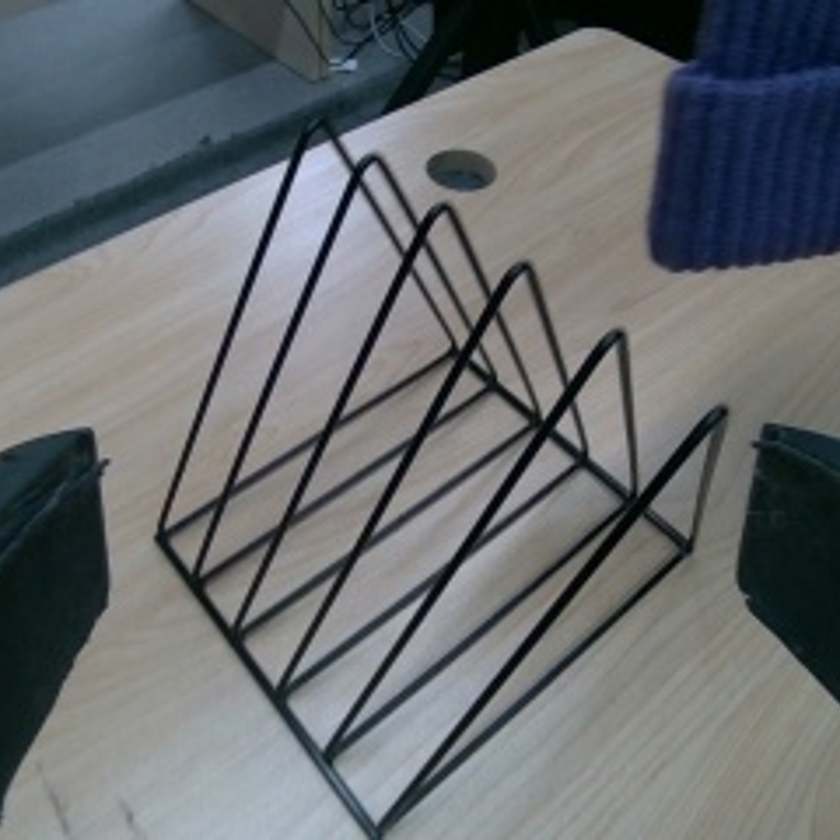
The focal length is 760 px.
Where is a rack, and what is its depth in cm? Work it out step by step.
Location: (386, 554)
Edge pixels: (210, 375), (586, 649)
Apparent size = √((586 - 210)² + (649 - 375)²) = 465 px
Actual size ≈ 23.0 cm
Distance from the camera = focal length × actual size / apparent size = 760 × 23.0 / 465 = 37.6 cm
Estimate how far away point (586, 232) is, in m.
0.488
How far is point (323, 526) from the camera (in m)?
0.356
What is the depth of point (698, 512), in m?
0.342
